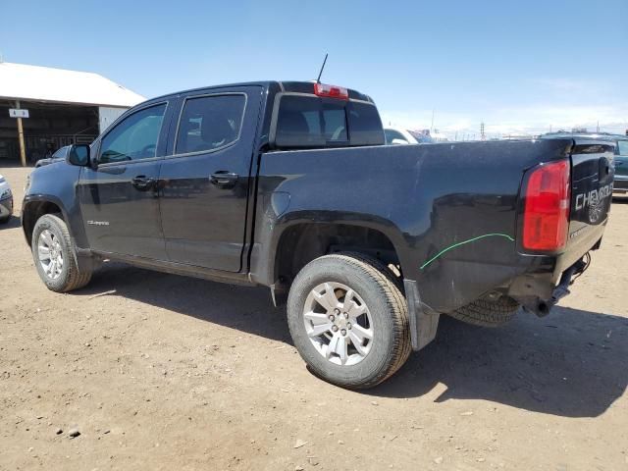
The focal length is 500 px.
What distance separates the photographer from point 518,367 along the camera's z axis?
11.3ft

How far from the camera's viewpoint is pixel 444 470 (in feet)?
7.71

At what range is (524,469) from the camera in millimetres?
2336

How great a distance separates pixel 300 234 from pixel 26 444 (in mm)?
1998

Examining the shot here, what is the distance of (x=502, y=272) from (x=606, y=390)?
1.33 m

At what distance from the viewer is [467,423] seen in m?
2.75

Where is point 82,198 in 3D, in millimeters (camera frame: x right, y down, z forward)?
(-2190, -349, 4691)

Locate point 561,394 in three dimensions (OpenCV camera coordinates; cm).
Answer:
(153, 98, 305)

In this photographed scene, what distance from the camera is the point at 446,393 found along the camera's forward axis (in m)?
3.10

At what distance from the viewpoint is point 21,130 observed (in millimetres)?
26391

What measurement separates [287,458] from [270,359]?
1.18 m

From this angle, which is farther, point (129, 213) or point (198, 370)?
point (129, 213)

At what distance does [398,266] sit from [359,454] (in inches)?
50.3

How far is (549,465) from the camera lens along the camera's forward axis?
93.0 inches

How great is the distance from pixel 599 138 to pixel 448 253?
132 centimetres

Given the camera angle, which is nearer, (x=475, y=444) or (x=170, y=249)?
(x=475, y=444)

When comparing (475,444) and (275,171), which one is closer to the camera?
(475,444)

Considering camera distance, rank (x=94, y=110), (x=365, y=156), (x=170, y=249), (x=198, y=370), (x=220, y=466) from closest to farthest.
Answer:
(x=220, y=466) < (x=365, y=156) < (x=198, y=370) < (x=170, y=249) < (x=94, y=110)

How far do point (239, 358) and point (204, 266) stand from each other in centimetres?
75

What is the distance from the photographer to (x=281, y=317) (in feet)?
14.7

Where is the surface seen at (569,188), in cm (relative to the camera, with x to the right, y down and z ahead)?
(123, -22, 238)

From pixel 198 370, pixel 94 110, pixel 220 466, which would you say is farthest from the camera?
pixel 94 110

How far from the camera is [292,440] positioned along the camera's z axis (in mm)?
2604
